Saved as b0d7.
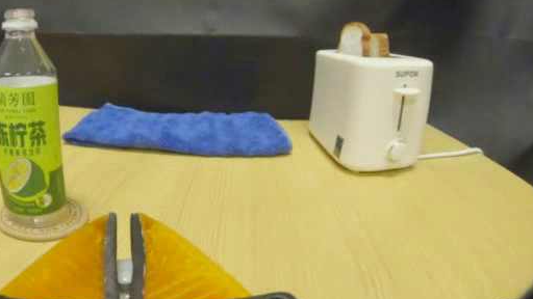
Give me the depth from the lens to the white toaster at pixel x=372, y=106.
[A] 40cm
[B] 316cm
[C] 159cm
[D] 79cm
[A] 40cm
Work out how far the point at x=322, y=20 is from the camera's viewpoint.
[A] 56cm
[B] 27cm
[A] 56cm
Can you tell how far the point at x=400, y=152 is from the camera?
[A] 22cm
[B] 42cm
[B] 42cm
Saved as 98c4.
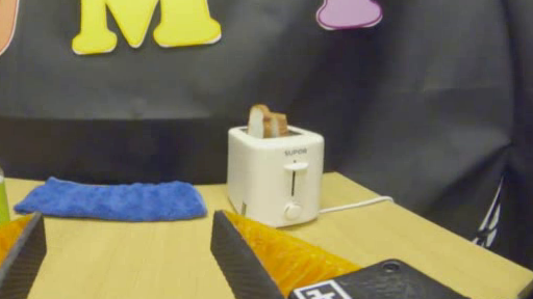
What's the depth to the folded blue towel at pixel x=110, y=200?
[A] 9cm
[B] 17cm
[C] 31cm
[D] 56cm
[D] 56cm
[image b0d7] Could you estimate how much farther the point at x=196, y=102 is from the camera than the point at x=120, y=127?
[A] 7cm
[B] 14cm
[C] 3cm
[B] 14cm
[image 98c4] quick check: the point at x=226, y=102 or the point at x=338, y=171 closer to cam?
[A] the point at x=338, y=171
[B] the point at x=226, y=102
[B] the point at x=226, y=102
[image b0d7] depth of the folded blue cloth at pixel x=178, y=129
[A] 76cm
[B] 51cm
[B] 51cm
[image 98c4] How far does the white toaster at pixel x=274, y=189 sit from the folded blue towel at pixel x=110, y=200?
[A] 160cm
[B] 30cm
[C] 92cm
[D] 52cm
[B] 30cm
